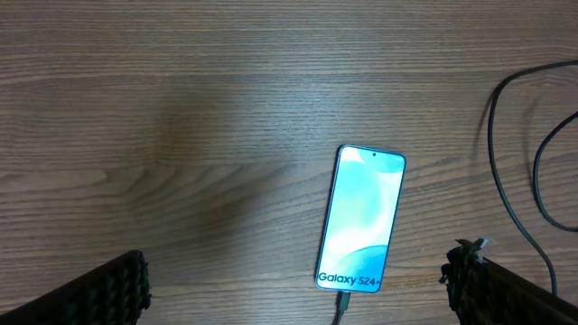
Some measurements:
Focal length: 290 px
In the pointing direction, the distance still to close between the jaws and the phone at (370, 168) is 20.5 centimeters.
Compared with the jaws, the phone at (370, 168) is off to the right.
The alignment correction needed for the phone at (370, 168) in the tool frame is 8.6 centimeters to the right and 6.9 centimeters down.
